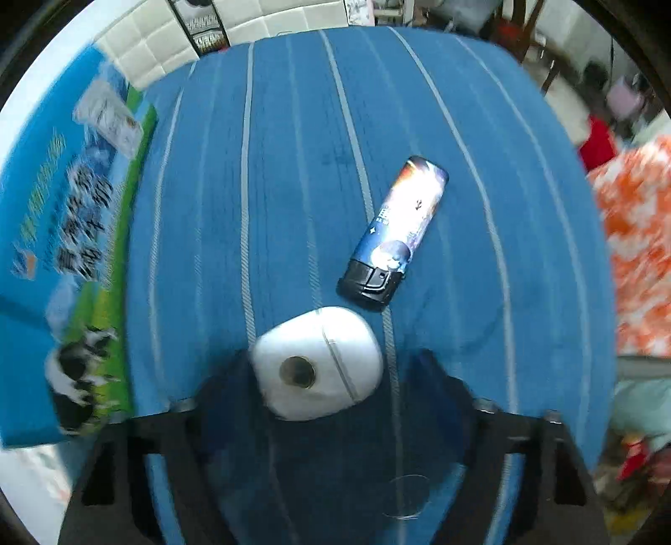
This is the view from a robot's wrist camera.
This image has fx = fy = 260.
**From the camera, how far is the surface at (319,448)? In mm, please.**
Its depth is about 102 mm.

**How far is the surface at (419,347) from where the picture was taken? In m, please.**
It's 0.113 m away.

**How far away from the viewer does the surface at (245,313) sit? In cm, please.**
The camera is 12.2 cm from the surface at (245,313).

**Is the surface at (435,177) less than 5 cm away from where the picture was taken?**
nope

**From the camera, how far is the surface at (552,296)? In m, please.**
I'd say 0.110 m.

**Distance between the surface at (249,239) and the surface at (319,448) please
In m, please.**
0.108 m or so.

